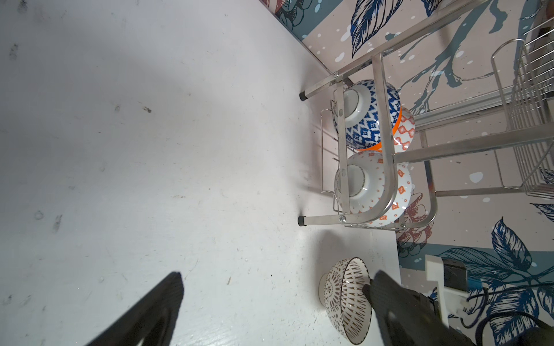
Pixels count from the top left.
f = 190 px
### Left or right: which direction should I push the diamond bowl @ (374, 185) to widen its gap from the photo's centre line?
Right

### If arms enter from the left and right edges of the photo and the nearer arm always does the grasp, should the left arm take the diamond bowl @ (374, 185)?
No

